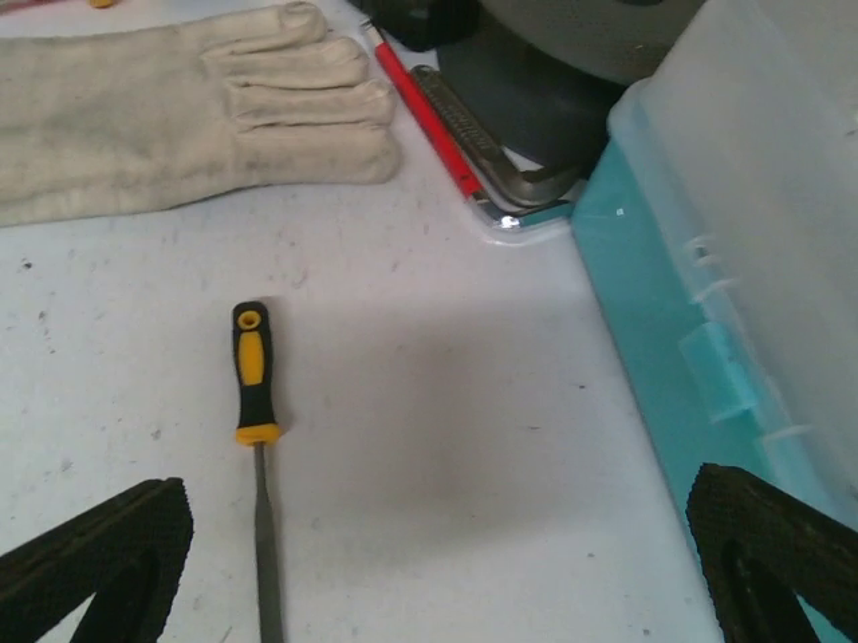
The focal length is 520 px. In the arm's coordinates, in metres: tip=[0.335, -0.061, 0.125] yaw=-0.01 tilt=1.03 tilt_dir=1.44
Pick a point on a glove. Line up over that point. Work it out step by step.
Glove: at (176, 109)
Spot straight below the gripper: (374, 565)
Error right in the picture ≈ -0.110 m
Error up in the picture ≈ 0.196 m
Picture right, in the arm's axes = (cos(yaw), sin(yaw)) = (cos(-0.01), sin(-0.01)) = (1.000, -0.010)
Picture up, in the arm's axes = (-sin(yaw), cos(yaw)) = (0.010, 1.000)
Move = error right × picture right + error up × picture up = -0.110 × (1.000, -0.010) + 0.196 × (0.010, 1.000) = (-0.108, 0.197) m
New position = tip + move = (0.335, -0.061) + (-0.108, 0.197) = (0.227, 0.136) m
Distance to move = √((-0.108)² + 0.197²) = 0.225 m
Already lined up (within 0.02 m)? 0.225 ≥ 0.02, so no
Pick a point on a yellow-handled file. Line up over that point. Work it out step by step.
Yellow-handled file: at (256, 389)
Spot straight below the gripper: (374, 565)
Error right in the picture ≈ -0.051 m
Error up in the picture ≈ 0.061 m
Picture right, in the arm's axes = (cos(yaw), sin(yaw)) = (cos(-0.01), sin(-0.01)) = (1.000, -0.010)
Picture up, in the arm's axes = (-sin(yaw), cos(yaw)) = (0.010, 1.000)
Move = error right × picture right + error up × picture up = -0.051 × (1.000, -0.010) + 0.061 × (0.010, 1.000) = (-0.050, 0.062) m
New position = tip + move = (0.335, -0.061) + (-0.050, 0.062) = (0.285, 0.001) m
Distance to move = √((-0.050)² + 0.062²) = 0.080 m
Already lined up (within 0.02 m)? 0.080 ≥ 0.02, so no
